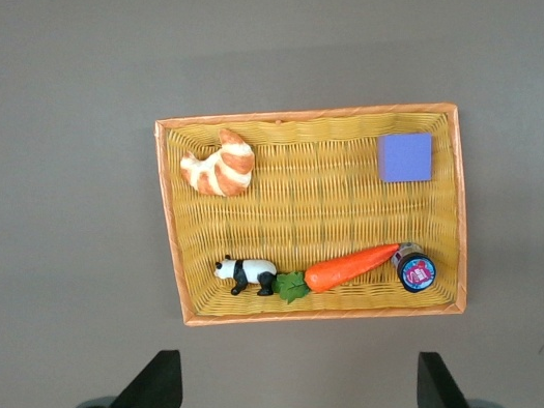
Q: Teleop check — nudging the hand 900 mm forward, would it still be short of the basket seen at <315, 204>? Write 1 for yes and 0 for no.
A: 0
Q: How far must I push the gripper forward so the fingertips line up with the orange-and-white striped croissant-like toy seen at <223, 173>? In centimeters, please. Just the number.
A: 38.4
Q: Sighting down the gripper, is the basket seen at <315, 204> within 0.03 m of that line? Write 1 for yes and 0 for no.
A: 0
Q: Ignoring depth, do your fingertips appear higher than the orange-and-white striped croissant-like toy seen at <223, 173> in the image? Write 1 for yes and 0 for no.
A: 0
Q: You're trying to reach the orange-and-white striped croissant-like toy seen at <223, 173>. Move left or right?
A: left
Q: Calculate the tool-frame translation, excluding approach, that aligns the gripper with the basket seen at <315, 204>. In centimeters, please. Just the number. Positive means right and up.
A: (-0.4, 5.3)
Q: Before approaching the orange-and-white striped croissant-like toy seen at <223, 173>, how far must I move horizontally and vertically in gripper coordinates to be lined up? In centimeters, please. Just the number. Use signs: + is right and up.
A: (-12.6, 9.7)
